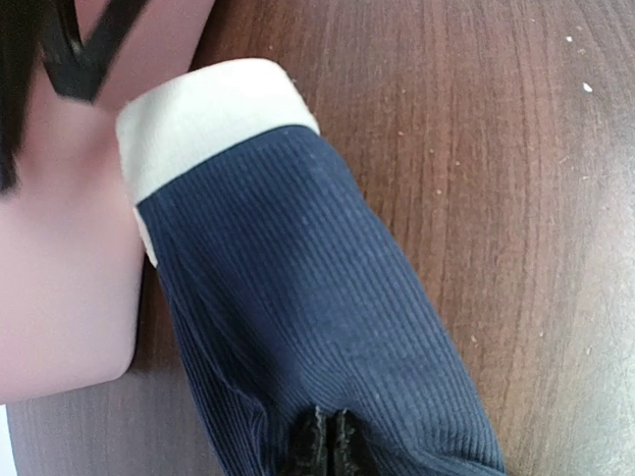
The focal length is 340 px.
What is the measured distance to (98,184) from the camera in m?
0.105

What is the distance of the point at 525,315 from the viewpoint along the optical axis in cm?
8.2

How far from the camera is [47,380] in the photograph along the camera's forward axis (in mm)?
85

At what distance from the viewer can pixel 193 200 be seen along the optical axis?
0.316 ft

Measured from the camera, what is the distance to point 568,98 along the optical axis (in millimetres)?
83

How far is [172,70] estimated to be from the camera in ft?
0.437

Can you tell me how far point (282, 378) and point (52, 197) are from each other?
0.299ft

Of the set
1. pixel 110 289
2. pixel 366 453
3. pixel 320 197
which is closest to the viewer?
pixel 366 453

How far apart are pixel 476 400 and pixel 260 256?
2.82 inches

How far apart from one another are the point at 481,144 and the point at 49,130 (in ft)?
0.444

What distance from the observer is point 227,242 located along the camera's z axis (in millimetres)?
94

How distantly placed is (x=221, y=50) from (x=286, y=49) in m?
0.039

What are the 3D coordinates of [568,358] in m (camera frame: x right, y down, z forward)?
(0.070, 0.033, 0.074)

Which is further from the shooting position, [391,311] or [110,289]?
[110,289]

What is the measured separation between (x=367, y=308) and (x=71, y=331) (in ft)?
0.326

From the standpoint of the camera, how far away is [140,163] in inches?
3.80

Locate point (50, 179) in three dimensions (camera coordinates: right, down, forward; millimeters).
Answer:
(-85, -19, 86)

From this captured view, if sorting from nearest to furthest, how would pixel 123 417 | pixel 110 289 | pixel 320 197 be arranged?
1. pixel 320 197
2. pixel 110 289
3. pixel 123 417

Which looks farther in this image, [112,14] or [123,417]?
[123,417]

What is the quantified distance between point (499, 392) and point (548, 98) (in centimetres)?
9.2

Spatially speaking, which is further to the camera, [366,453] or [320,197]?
[320,197]

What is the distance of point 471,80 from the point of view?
0.318ft

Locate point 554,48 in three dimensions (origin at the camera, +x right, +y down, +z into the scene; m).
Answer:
(0.081, -0.066, 0.086)
